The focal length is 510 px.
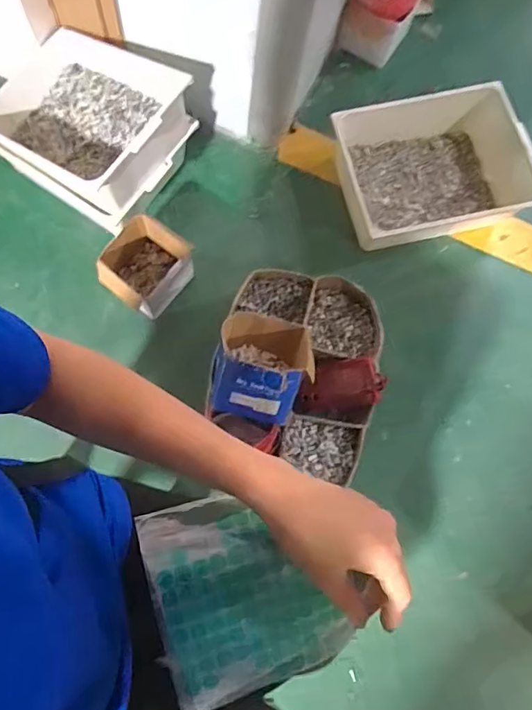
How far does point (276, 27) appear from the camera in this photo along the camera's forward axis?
2.797 feet

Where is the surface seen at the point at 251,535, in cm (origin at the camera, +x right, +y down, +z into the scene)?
(-1.3, 13.4, 38.1)

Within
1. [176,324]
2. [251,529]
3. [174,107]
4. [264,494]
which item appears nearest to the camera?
[264,494]

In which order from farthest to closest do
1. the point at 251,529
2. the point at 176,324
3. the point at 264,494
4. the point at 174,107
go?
the point at 176,324 → the point at 174,107 → the point at 251,529 → the point at 264,494

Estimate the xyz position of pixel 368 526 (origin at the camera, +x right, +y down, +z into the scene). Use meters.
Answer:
(0.065, 0.113, 0.350)

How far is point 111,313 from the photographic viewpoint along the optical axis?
101.5cm

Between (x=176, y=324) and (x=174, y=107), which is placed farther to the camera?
(x=176, y=324)

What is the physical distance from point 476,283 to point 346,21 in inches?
25.66

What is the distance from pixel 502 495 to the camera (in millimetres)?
997

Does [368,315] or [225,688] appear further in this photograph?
[368,315]

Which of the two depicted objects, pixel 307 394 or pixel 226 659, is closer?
pixel 226 659

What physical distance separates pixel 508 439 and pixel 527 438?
35 millimetres

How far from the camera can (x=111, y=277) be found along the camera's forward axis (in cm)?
91.3

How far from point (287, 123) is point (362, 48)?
0.279 m

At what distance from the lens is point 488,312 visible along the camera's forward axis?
1092 millimetres

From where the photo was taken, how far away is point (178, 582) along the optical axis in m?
0.353

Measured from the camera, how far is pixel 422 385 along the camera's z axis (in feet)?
3.351

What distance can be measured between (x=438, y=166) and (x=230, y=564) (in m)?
1.032

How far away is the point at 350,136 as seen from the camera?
3.635 ft

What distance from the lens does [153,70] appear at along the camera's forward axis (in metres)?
0.924

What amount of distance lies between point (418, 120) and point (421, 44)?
10.62 inches

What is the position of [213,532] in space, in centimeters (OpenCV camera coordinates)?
(-4.1, 13.3, 38.1)

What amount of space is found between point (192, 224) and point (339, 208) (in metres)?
0.324
